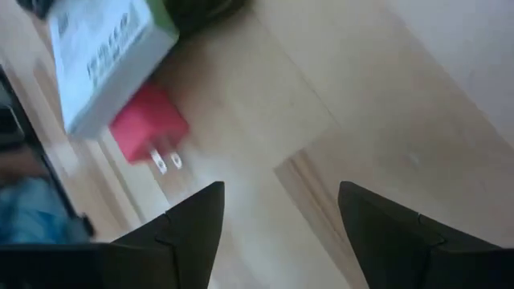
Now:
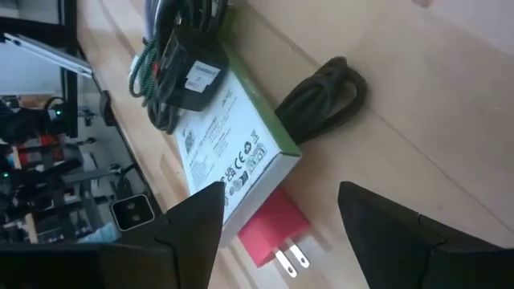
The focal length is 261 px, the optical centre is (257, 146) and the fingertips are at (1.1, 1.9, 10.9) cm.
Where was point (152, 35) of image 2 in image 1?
out of view
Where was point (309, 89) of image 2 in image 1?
out of view
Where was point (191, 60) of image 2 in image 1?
out of view
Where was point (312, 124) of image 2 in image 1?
[198, 8]
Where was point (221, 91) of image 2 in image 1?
out of view
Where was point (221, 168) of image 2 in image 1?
[94, 47]
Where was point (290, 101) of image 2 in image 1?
out of view
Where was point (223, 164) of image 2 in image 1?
[97, 43]
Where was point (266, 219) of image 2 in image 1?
[140, 110]
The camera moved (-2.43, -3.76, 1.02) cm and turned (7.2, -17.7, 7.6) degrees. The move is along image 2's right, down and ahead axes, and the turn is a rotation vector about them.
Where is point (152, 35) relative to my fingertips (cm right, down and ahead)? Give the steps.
Same point in image 1: out of view, so can't triangulate
Estimated depth ≈ 19.6 cm
Right of the camera = (x − centre x) × depth ÷ focal length = (152 − 257) × 19.6 ÷ 261 = -7.9 cm
Down from the camera = (y − centre y) × depth ÷ focal length = (35 − 146) × 19.6 ÷ 261 = -8.3 cm
From the fingertips = (right, down, depth) − fingertips = (-7.9, -8.3, 19.6) − (1.1, 1.9, 10.9) = (-9.0, -10.2, 8.7) cm
Between the fingers? no
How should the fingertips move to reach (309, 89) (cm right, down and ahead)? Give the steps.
Same point in image 1: out of view, so can't triangulate
Estimated depth ≈ 12.6 cm
Right of the camera = (x − centre x) × depth ÷ focal length = (309 − 257) × 12.6 ÷ 261 = 2.5 cm
Down from the camera = (y − centre y) × depth ÷ focal length = (89 − 146) × 12.6 ÷ 261 = -2.8 cm
From the fingertips = (right, down, depth) − fingertips = (2.5, -2.8, 12.6) − (1.1, 1.9, 10.9) = (1.4, -4.7, 1.7) cm
Between the fingers? no
